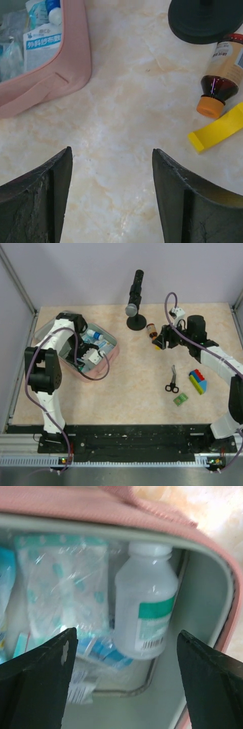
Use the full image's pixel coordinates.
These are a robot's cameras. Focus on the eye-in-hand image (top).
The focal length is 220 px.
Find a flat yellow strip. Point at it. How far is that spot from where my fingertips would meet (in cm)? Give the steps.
Where the fingertips would meet: pixel (112, 153), depth ≈ 14.9 cm
Flat yellow strip: pixel (222, 126), depth ≈ 26.6 cm
Forward = object depth − fingertip depth = 26.6 − 14.9 = 11.7 cm
Right of the fingertips ≈ 13.1 cm
Down from the fingertips ≈ -1.6 cm
Distance = √(forward² + right² + down²) = √(11.7² + 13.1² + (-1.6)²) = 17.6 cm
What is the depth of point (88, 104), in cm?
35.3
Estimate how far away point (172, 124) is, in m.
0.300
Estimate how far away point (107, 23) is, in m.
0.383
